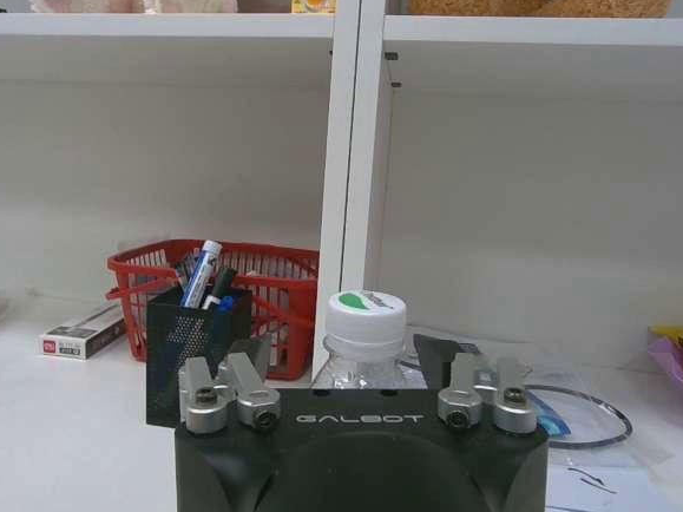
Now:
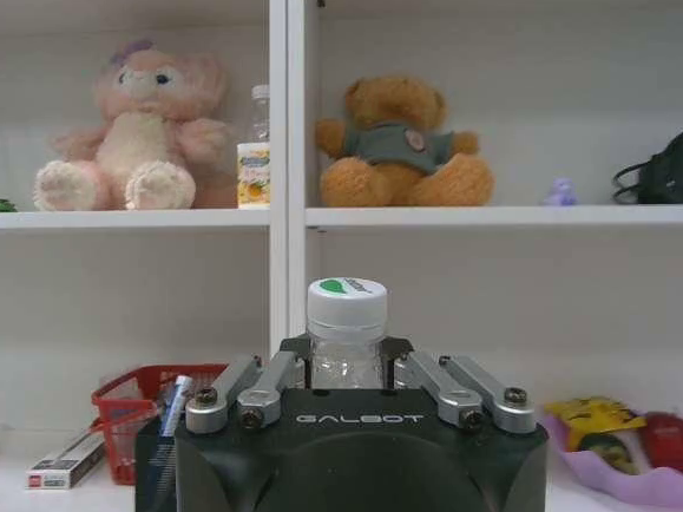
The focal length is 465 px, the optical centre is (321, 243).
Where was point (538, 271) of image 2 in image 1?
[678, 158]
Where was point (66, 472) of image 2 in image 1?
[82, 341]
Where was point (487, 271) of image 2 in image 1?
[606, 154]
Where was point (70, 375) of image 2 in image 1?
[96, 244]
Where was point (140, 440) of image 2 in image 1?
[155, 310]
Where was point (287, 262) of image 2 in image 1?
[353, 93]
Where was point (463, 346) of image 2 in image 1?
[558, 246]
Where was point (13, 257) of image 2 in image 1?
[33, 106]
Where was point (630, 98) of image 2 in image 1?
out of view
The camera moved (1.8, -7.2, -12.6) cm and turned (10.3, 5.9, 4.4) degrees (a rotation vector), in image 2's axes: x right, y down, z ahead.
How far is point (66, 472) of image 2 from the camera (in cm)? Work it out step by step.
In image 1: (82, 341)
Lens distortion: small
Corrected for the turn = (82, 341) rotated by (-10.3, -5.9, -4.4) degrees = (13, 465)
Shift in x = 13 − 66 = -53 px
Pixels from centre = 13 − 321 = -308 px
Depth = (focal length × move right − pixels from centre × move ahead) / shift = (465 × 1.8 − (-308) × (-12.6)) / (-53) = (837 − 3880.8) / (-53) = -3043.8 / (-53) = 57.4 cm
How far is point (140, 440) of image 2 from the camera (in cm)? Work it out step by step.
In image 1: (155, 310)
Lens distortion: small
Corrected for the turn = (155, 310) rotated by (-10.3, -5.9, -4.4) degrees = (99, 420)
Shift in x = 99 − 140 = -41 px
Pixels from centre = 99 − 321 = -222 px
Depth = (focal length × move right − pixels from centre × move ahead) / shift = (465 × 1.8 − (-222) × (-12.6)) / (-41) = (837 − 2797.2) / (-41) = -1960.2 / (-41) = 47.8 cm
